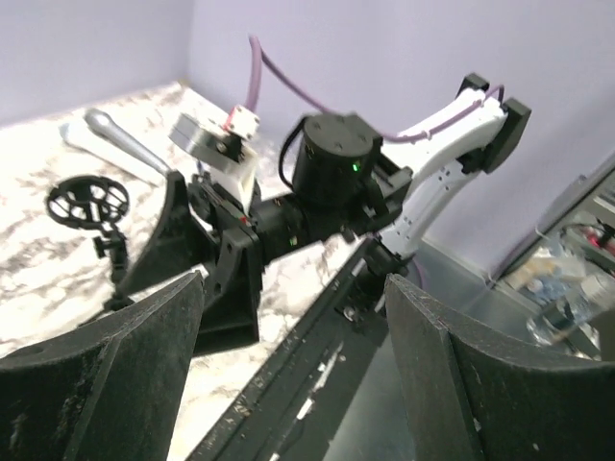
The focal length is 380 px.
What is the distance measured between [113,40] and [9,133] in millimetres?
308

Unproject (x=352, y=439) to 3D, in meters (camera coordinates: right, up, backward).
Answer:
(0.064, -0.311, -0.568)

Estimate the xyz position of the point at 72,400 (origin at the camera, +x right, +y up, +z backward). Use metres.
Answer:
(-0.042, -0.030, -0.066)

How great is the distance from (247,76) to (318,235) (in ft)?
2.73

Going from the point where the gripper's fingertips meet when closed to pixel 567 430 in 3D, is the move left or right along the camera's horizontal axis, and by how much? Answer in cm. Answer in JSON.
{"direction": "right", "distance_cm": 4.1}

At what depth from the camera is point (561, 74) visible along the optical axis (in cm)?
69.2

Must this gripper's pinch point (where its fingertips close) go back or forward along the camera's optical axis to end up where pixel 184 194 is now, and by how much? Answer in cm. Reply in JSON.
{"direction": "forward", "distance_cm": 18.4}

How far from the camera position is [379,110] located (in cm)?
90.2

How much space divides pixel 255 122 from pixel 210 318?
146 mm

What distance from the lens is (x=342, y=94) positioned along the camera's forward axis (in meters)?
0.93

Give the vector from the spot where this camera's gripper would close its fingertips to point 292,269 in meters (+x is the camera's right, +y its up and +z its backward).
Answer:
(-0.029, -0.051, -0.614)

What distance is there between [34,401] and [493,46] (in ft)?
2.86

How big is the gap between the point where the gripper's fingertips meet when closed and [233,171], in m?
0.16

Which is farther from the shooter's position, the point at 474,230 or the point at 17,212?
the point at 474,230

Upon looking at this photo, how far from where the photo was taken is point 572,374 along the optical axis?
4.4 centimetres

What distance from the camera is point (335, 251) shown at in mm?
840

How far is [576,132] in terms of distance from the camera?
28.51 inches

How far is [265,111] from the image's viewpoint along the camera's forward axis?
1.06 metres

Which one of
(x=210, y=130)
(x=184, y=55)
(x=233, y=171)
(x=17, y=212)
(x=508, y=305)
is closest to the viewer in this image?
(x=210, y=130)

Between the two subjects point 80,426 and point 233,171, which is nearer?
point 80,426

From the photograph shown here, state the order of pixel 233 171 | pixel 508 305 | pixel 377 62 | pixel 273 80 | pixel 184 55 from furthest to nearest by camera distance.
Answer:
1. pixel 184 55
2. pixel 273 80
3. pixel 508 305
4. pixel 377 62
5. pixel 233 171

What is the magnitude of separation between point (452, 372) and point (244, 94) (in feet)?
3.60

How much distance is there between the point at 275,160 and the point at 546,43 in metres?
0.63

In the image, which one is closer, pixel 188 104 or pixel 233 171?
pixel 233 171

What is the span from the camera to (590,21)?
0.64 metres

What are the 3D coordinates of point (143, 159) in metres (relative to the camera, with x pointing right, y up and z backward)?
(-0.360, 0.163, -0.811)

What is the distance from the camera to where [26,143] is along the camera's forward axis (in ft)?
2.46
